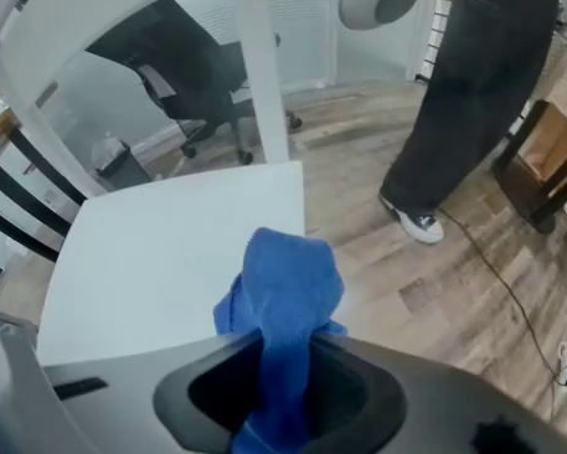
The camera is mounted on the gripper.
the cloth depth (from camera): 9.7 centimeters
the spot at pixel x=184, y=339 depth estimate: 12.9 centimeters
